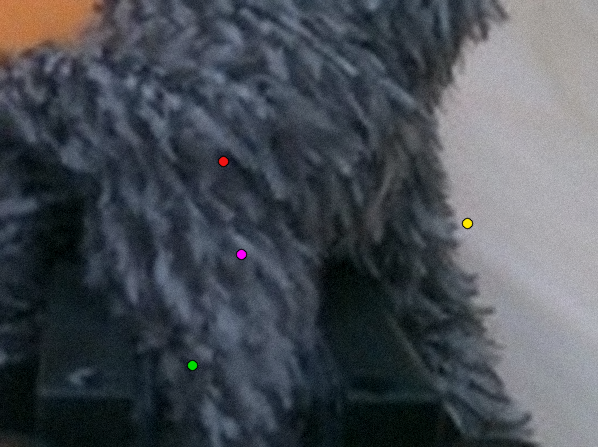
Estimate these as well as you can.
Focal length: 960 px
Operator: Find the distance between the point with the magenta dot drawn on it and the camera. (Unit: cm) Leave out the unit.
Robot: 8.0
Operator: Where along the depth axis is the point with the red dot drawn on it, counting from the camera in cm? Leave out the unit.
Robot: 8.1
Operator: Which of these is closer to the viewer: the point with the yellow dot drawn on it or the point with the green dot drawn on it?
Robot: point with the green dot drawn on it
